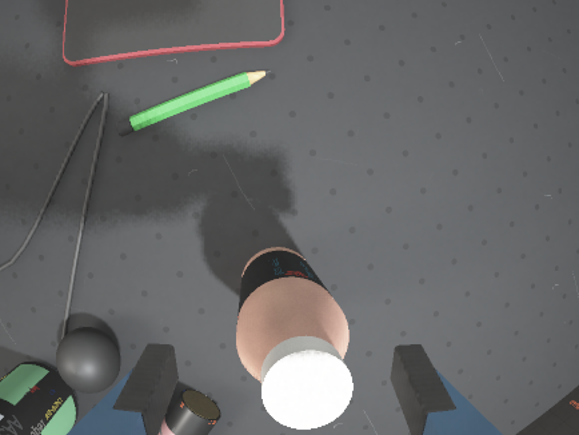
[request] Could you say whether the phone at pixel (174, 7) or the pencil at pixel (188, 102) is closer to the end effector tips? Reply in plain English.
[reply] closer: the pencil
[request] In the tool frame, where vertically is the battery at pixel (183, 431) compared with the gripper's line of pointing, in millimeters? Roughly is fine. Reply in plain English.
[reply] Roughly 128 millimeters down.
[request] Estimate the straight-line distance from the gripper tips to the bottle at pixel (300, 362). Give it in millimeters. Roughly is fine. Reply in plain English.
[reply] I'd put it at 6 millimeters.
